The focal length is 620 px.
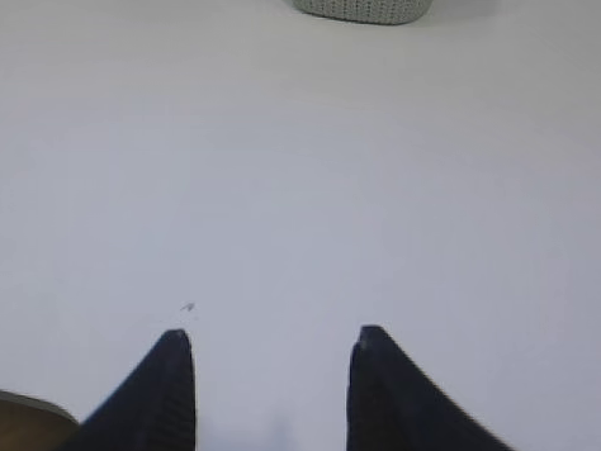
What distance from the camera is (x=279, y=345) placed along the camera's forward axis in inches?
14.05

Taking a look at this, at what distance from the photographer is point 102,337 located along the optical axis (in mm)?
358

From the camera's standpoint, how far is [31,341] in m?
0.356

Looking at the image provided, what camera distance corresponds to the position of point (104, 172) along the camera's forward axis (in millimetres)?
435

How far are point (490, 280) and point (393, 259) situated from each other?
0.058 metres

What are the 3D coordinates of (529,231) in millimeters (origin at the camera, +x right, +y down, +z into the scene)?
(147, 4, 409)

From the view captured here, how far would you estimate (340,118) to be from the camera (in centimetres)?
47.2

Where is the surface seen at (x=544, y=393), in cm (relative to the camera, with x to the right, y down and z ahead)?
(13.0, 9.0, 34.2)

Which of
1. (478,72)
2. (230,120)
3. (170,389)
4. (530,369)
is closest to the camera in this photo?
(170,389)

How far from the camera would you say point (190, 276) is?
384 millimetres

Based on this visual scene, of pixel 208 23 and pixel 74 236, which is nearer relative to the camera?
pixel 74 236

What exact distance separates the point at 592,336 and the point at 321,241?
165mm

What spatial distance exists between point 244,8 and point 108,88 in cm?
15.1

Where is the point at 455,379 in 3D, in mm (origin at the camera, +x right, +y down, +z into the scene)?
(85, 84, 346)

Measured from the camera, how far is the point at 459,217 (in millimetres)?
415

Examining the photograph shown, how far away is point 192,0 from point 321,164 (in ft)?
0.766

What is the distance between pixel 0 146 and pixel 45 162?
41mm

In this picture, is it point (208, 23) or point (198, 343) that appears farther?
point (208, 23)

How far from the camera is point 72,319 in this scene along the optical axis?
365mm

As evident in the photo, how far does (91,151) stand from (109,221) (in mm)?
69

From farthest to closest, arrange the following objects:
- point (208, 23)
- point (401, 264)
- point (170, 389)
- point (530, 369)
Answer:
point (208, 23) → point (401, 264) → point (530, 369) → point (170, 389)

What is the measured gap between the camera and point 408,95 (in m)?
0.489

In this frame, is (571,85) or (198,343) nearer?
(198,343)
